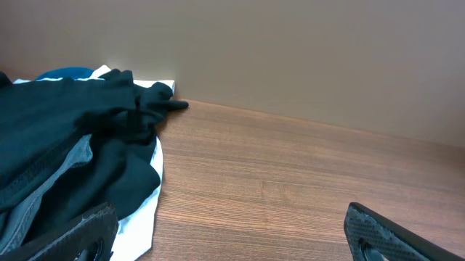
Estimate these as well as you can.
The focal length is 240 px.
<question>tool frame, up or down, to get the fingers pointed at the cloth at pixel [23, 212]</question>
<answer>For pointing at the cloth at pixel [23, 212], the required vertical shift in the tool frame is down.</answer>
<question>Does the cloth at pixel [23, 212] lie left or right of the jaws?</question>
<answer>Measured against the claw, the cloth at pixel [23, 212] lies left.</answer>
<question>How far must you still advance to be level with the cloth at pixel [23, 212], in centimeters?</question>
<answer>The axial distance from the jaws to the cloth at pixel [23, 212] is 8.4cm.</answer>
